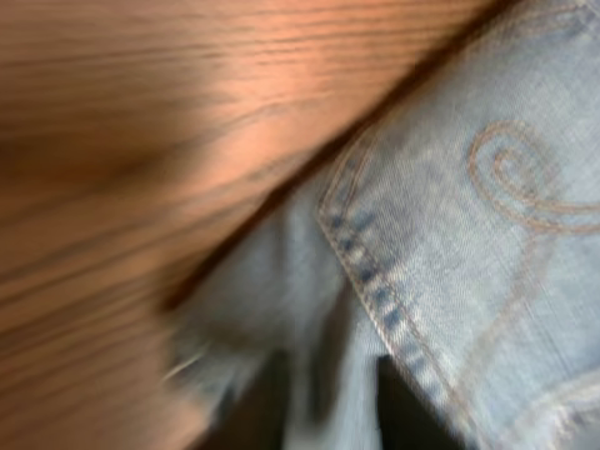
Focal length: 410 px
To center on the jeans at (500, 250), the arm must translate right.
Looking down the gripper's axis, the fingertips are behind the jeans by 3.7 inches.
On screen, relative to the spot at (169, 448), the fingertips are higher.
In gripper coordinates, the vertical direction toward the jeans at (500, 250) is down.
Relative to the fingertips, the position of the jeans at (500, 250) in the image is higher.
